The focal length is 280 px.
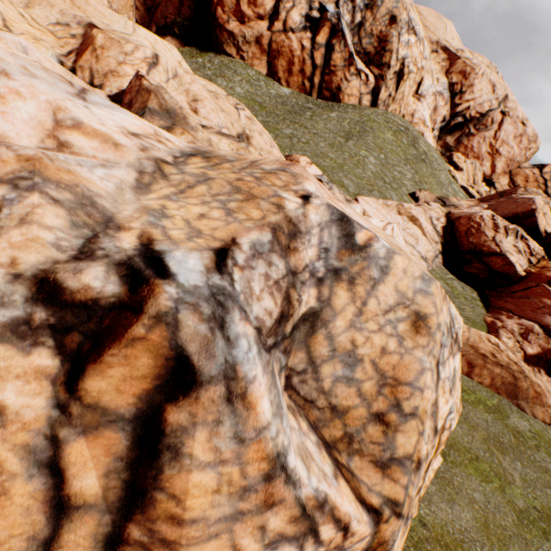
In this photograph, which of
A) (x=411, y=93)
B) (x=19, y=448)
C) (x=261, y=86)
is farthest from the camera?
(x=411, y=93)

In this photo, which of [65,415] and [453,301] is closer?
[65,415]

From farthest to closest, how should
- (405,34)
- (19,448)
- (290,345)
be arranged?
(405,34) → (290,345) → (19,448)

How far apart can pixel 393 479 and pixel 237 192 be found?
5.15 metres

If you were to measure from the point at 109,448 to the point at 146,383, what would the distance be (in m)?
0.84

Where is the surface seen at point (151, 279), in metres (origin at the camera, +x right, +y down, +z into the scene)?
(-1.38, 0.04, 3.09)

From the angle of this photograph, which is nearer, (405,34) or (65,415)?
(65,415)

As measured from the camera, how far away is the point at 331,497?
3.79 metres

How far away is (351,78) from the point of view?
119 ft

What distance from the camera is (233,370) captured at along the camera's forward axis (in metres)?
2.99

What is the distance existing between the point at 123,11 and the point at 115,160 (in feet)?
109

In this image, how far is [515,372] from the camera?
1205 centimetres

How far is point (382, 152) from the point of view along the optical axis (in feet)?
97.7

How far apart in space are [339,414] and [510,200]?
27369mm

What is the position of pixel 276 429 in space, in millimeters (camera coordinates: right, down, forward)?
(16, 1853, 3322)

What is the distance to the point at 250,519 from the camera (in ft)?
10.3

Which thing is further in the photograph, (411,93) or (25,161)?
(411,93)

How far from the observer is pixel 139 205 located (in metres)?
3.83

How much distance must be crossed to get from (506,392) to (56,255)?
1614cm

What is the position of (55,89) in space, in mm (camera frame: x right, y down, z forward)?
(-3237, -2743, 4055)

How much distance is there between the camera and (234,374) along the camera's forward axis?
9.81 feet

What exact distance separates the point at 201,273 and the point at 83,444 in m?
2.16

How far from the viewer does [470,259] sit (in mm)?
20250
